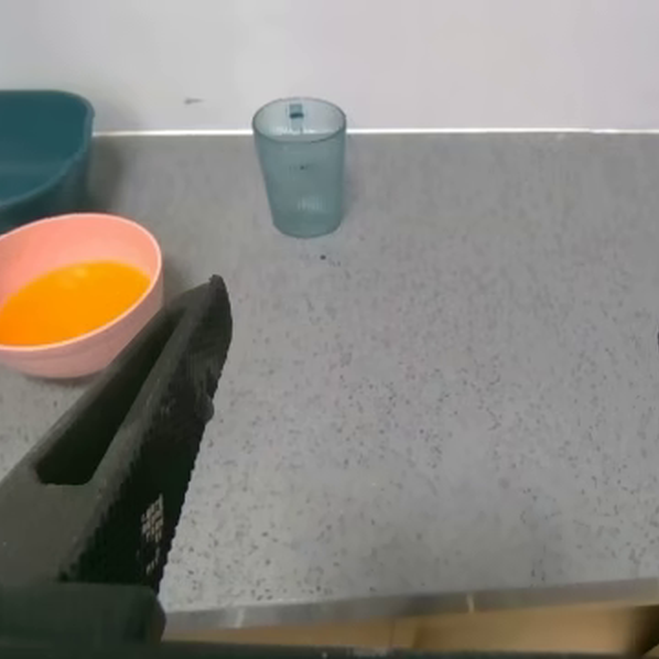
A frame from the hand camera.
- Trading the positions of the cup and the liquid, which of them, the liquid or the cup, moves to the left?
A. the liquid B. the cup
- B
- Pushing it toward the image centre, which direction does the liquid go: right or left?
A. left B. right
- B
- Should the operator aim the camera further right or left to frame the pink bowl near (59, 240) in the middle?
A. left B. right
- A
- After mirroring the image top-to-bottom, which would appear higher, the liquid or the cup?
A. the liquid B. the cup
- A
